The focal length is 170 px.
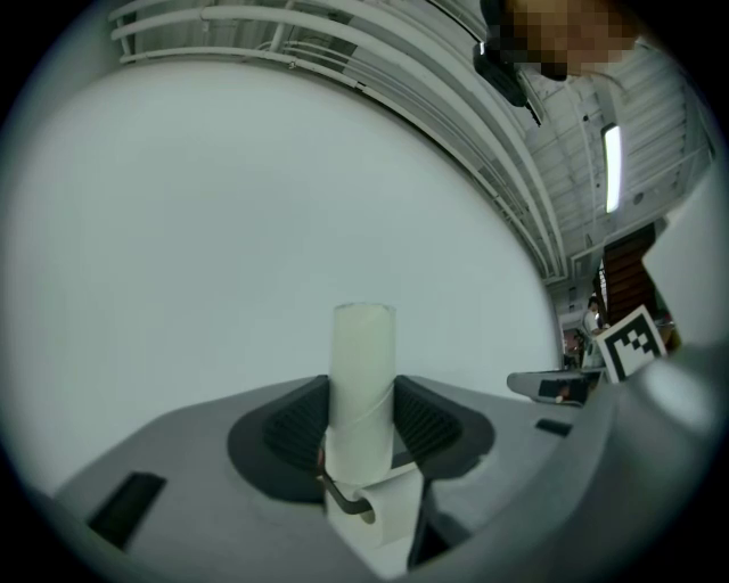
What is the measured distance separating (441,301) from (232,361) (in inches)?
17.13

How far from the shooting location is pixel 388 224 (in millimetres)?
402

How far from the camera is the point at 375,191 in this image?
1.381ft

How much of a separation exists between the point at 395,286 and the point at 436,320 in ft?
0.446

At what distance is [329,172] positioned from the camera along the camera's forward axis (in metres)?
0.362

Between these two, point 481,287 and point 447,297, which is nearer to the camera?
point 447,297

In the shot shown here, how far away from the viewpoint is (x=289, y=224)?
0.274m

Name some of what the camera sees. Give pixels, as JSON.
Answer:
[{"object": "upright cream tube", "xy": [363, 359]}]

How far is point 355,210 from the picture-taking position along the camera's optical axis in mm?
361

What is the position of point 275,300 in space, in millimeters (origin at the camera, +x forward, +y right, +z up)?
(229, -128, -13)

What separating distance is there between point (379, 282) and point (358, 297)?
60 millimetres

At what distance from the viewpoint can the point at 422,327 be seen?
1.156 feet

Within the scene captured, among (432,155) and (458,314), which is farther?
(432,155)

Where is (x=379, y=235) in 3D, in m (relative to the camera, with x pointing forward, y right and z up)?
(0.374, 0.033, 0.126)

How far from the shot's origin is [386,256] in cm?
36.3

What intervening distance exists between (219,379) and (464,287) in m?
0.609

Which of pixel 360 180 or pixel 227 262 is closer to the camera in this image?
pixel 227 262

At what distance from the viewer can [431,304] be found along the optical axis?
38.9 centimetres
